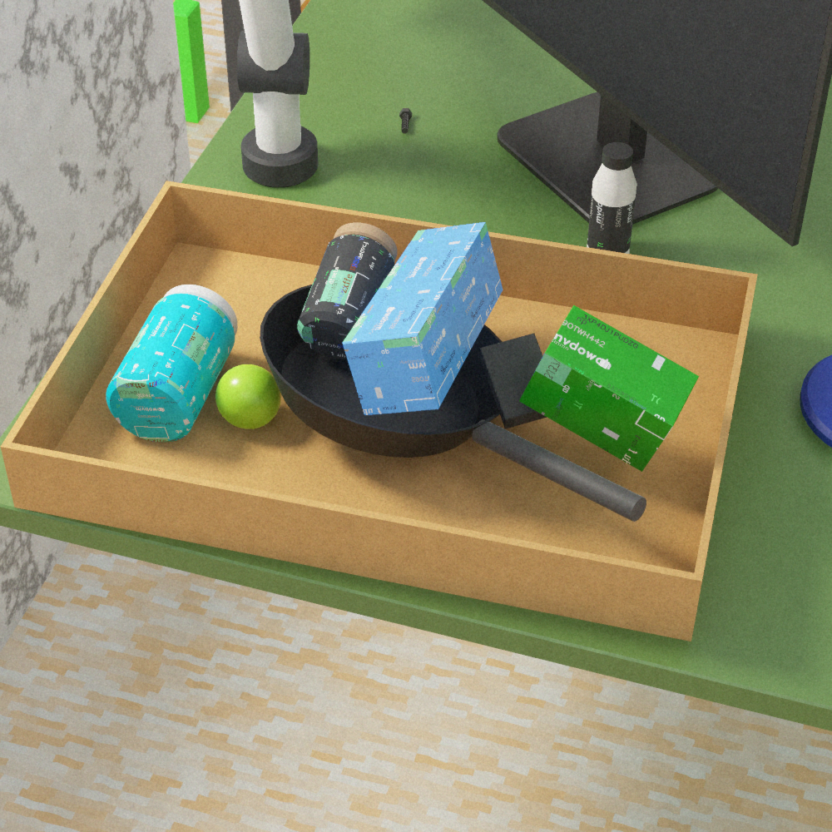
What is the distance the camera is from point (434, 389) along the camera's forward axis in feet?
4.704

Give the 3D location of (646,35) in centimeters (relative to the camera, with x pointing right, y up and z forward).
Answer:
(23.4, 38.7, 173.2)

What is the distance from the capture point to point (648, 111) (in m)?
1.778

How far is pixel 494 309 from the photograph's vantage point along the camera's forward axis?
1701 mm

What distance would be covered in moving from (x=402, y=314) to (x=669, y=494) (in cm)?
29.1

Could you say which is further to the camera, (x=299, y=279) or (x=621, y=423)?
(x=299, y=279)

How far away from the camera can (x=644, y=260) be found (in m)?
1.641

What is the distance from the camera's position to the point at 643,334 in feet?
5.490

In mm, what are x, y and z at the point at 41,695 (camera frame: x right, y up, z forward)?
(-530, -394, 2406)

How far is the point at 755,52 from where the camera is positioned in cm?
159.0

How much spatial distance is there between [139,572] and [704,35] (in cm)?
130.7

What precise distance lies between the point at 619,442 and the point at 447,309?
18.8cm

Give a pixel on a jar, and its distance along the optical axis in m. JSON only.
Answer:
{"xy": [345, 285], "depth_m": 1.547}

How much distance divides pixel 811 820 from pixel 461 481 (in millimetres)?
1000

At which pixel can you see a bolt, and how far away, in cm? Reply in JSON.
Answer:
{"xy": [405, 119], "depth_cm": 193.4}

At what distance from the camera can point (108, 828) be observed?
2.248 meters

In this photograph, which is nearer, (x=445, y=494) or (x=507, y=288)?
(x=445, y=494)

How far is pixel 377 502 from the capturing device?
1507 millimetres

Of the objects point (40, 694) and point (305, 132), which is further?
point (40, 694)
